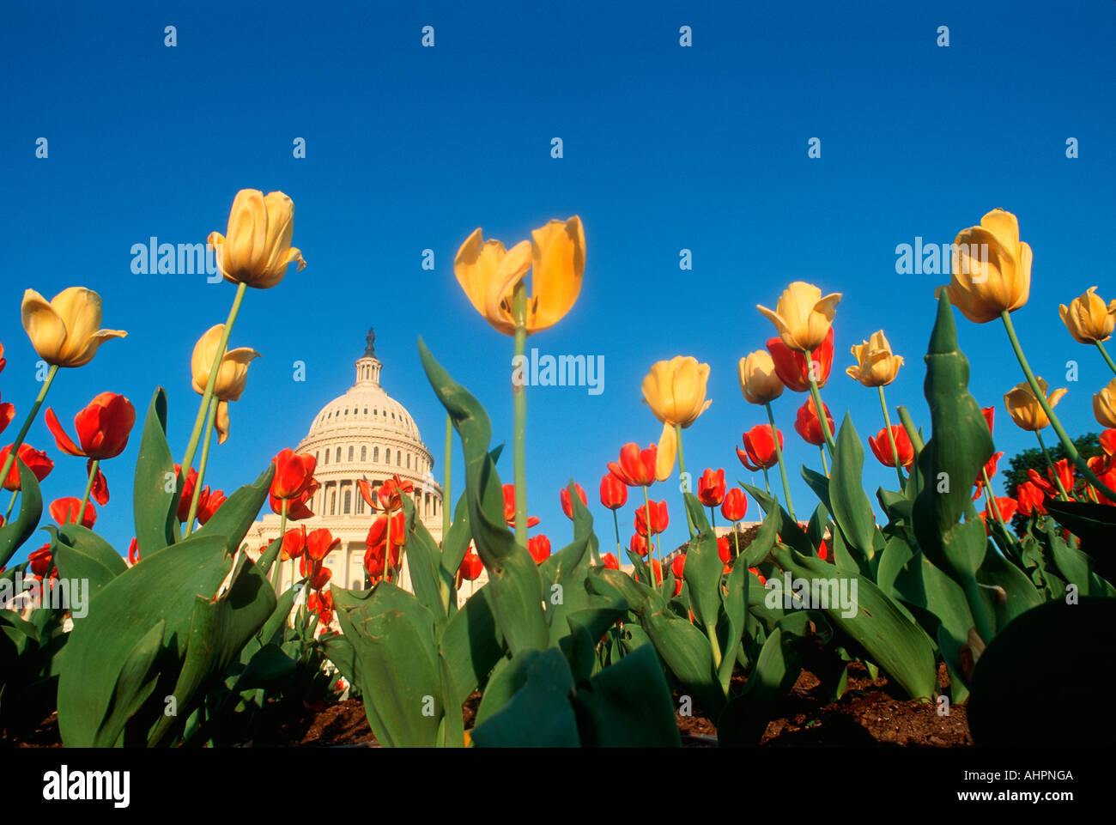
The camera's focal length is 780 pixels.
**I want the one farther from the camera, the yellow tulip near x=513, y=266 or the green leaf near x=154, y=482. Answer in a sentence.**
Of the two, the yellow tulip near x=513, y=266 and the green leaf near x=154, y=482, the farther is the green leaf.

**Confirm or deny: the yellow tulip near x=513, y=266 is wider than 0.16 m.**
no

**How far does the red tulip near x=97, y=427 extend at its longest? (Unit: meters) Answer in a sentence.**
Taking its longest dimension, the red tulip near x=97, y=427 measures about 0.078 m.

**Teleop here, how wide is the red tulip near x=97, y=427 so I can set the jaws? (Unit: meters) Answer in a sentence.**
The red tulip near x=97, y=427 is roughly 0.054 m across.

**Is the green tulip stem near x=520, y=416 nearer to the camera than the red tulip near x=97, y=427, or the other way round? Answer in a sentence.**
Depth-wise, of the red tulip near x=97, y=427 and the green tulip stem near x=520, y=416, the nearer is the green tulip stem.

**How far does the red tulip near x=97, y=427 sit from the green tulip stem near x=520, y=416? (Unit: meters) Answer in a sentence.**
The green tulip stem near x=520, y=416 and the red tulip near x=97, y=427 sit about 0.515 m from each other.

